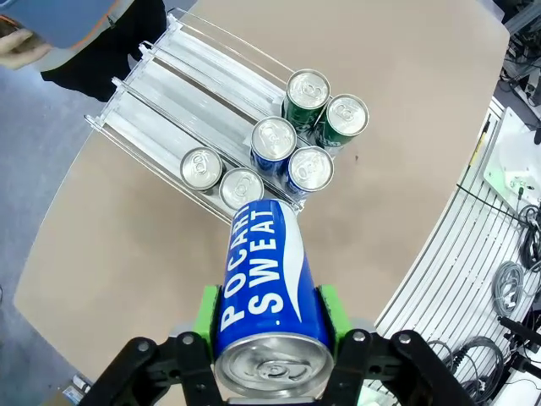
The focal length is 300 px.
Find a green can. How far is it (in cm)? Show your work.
Location: (308, 89)
Edges: (286, 90), (321, 110)
Apparent size = √((321 − 286)² + (110 − 90)²) = 40 px
Actual size ≈ 4.7 cm
Distance = focal length × actual size ÷ apparent size = 300 × 4.7 ÷ 40 = 35.2 cm
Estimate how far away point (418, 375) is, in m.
0.083
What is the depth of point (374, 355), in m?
0.097
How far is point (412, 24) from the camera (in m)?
0.495
